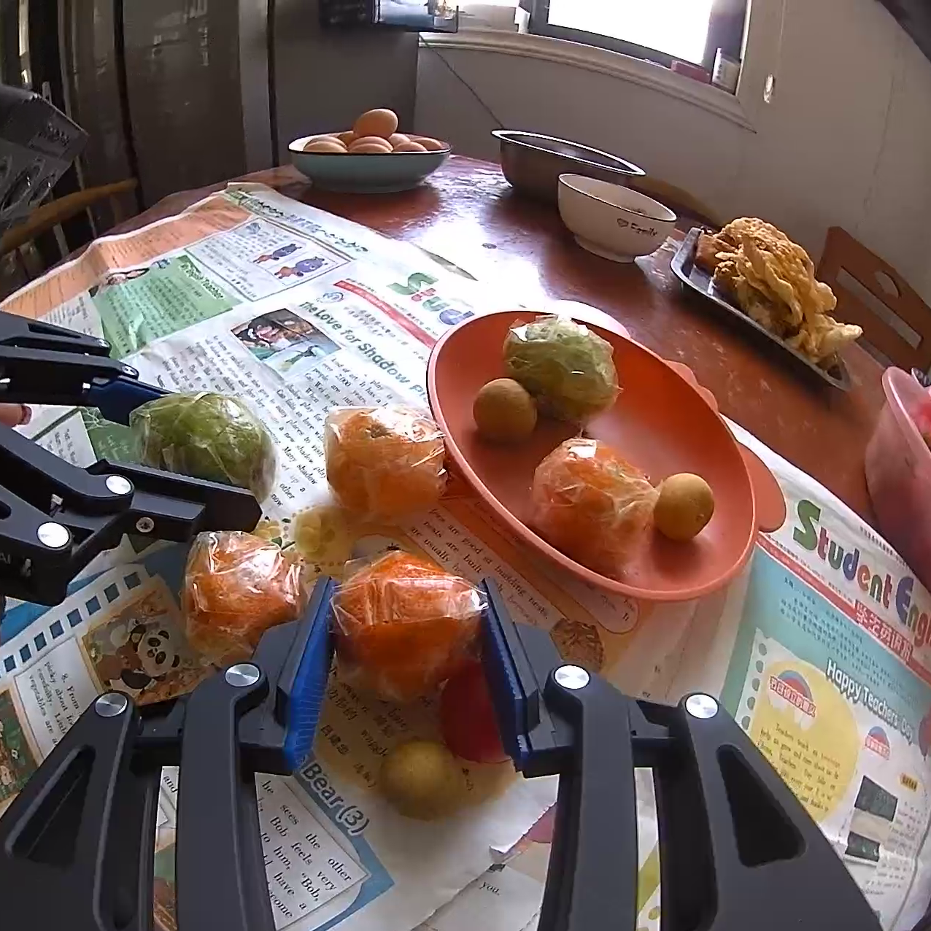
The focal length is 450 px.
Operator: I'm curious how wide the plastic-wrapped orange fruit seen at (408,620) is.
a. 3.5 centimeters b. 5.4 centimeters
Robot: a
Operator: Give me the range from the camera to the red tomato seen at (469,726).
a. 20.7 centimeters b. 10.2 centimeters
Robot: b
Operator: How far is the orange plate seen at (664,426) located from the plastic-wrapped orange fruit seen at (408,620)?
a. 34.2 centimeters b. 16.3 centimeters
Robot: b
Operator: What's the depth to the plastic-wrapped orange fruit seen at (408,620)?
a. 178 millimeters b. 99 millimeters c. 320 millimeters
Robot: b
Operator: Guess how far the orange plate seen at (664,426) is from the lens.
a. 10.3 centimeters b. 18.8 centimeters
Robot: b
